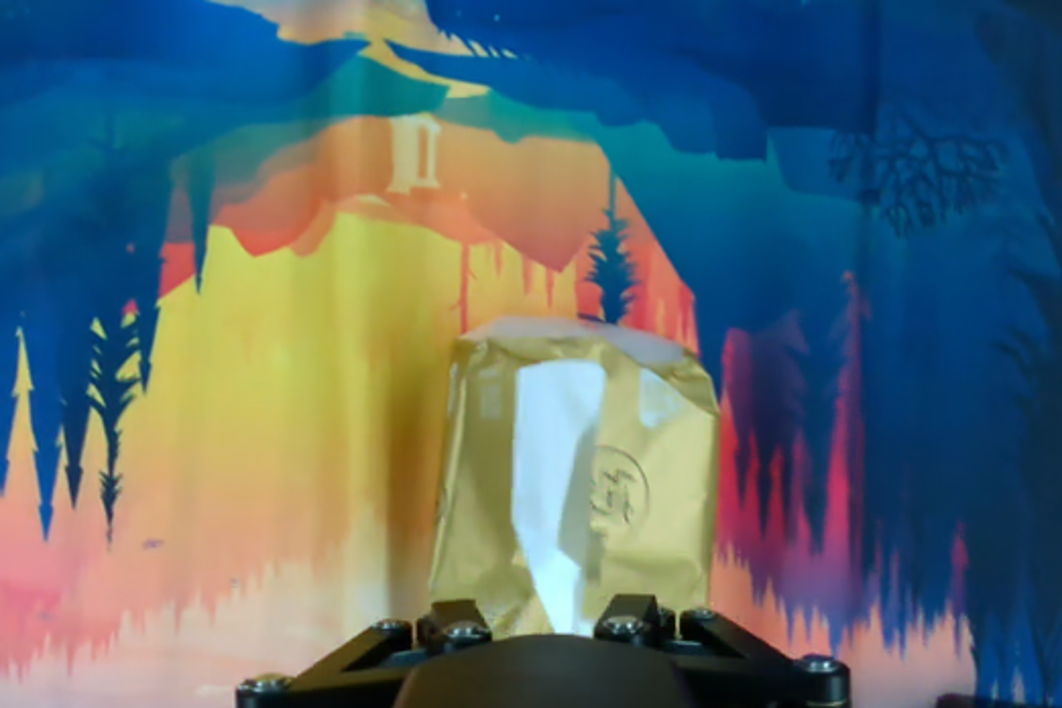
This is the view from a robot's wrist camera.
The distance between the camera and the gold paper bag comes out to 31.6cm.
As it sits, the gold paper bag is 5.5cm tall.
